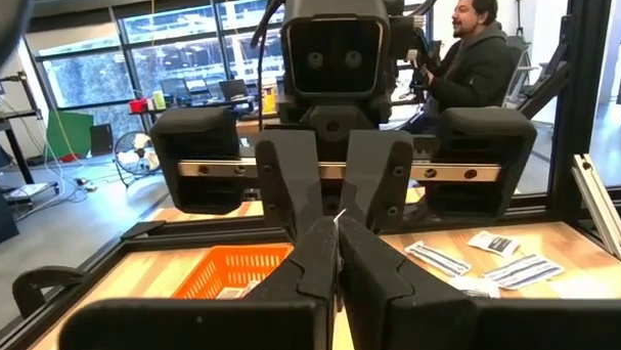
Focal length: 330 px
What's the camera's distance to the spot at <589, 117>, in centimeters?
approx. 47.0 cm
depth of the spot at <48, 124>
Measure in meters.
approx. 4.311 m
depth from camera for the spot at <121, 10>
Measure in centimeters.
approx. 417.8 cm
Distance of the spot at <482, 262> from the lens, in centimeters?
approx. 45.2 cm
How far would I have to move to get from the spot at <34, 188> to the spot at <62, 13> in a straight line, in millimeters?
approx. 2281 mm
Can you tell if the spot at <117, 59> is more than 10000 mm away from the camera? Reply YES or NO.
NO
